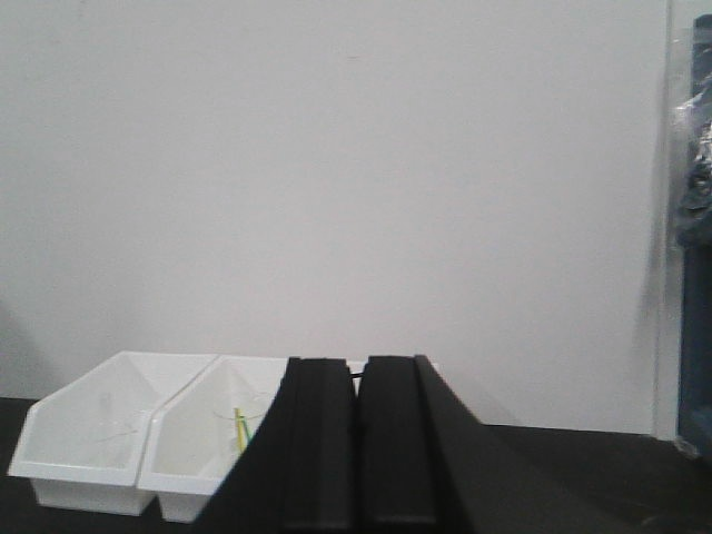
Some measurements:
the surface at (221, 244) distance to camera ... 835 mm
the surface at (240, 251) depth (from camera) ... 832 mm
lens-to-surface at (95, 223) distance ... 866 mm
